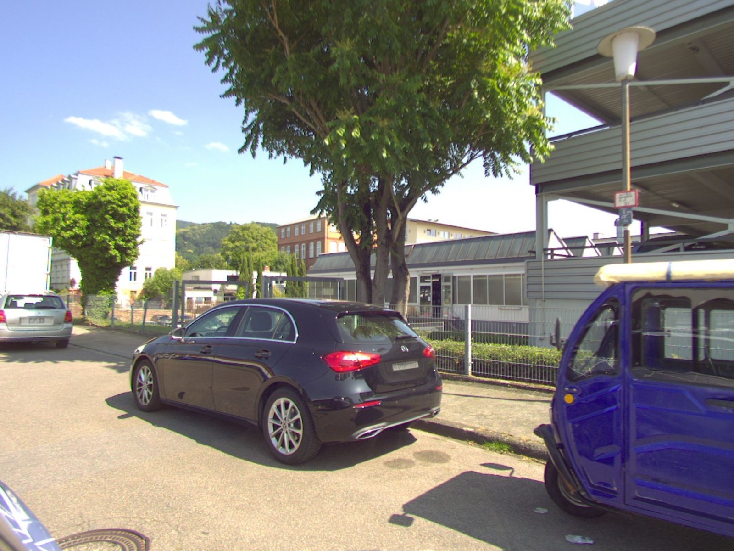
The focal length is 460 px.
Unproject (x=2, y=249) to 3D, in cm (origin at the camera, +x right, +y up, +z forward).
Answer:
(-1163, 82, 1471)

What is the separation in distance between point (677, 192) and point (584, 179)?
334cm

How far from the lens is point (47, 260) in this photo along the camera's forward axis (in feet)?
51.1

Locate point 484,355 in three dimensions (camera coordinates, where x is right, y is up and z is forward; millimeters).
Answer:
(2060, -1353, 7979)

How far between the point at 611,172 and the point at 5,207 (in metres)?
39.8

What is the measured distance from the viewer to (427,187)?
32.2ft

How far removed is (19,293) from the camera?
1497 cm

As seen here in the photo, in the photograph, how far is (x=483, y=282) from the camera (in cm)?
3055

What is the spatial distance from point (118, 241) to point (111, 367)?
28.3 feet

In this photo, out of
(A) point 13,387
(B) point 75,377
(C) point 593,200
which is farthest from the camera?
(C) point 593,200

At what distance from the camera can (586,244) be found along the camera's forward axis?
104 ft

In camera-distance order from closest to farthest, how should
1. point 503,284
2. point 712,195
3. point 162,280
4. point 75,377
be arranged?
1. point 75,377
2. point 712,195
3. point 503,284
4. point 162,280

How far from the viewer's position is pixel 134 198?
59.1 feet

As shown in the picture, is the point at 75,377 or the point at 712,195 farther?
the point at 712,195

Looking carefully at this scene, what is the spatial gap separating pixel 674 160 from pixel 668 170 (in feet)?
0.98

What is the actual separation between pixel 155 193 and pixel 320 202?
200 feet

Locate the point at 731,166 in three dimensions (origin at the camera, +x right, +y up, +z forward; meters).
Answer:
(7.73, 2.23, 9.61)

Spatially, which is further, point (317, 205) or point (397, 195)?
point (317, 205)

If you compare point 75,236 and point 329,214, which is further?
point 75,236

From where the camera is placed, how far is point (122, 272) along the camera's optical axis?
1853 centimetres

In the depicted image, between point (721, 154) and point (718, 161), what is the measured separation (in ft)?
0.65

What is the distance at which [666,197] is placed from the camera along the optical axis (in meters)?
13.5

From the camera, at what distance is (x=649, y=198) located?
13530mm
